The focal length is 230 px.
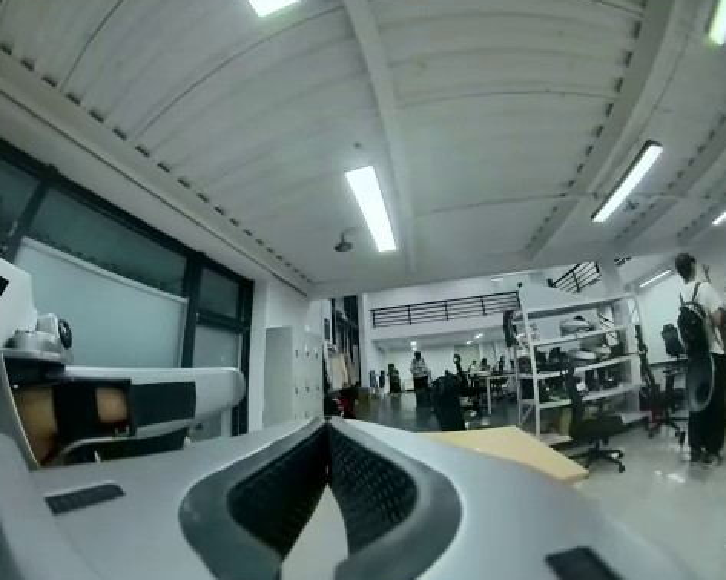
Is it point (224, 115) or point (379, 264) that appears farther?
point (379, 264)

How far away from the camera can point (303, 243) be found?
9.291ft

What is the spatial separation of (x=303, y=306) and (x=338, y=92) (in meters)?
3.14

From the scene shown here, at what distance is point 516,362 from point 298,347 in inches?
117.92

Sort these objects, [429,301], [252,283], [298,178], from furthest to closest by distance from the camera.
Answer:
1. [429,301]
2. [252,283]
3. [298,178]

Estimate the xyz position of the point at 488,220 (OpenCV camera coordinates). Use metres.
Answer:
(1.500, -0.830, 2.608)

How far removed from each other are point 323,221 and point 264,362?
1793 millimetres

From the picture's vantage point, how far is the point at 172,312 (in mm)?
1846

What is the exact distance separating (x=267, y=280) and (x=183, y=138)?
1969 mm

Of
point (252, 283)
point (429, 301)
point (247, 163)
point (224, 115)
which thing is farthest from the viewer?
point (429, 301)

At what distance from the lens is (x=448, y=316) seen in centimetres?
570.9

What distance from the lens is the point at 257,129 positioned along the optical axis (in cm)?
134.3

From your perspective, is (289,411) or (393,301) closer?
(289,411)

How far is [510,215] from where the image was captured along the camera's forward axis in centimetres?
252.4

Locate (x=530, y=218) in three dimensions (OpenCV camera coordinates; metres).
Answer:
(2.069, -0.886, 2.566)

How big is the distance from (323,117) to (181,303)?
213.9cm

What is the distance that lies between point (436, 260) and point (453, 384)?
204.6cm

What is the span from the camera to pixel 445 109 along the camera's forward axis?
1.37 meters

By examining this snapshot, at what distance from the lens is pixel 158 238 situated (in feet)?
5.77

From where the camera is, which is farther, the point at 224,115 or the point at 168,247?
the point at 168,247

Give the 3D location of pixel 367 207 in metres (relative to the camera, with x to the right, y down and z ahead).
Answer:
(0.045, -0.649, 1.802)

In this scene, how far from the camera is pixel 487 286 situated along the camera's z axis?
19.301ft

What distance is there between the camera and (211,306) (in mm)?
2388
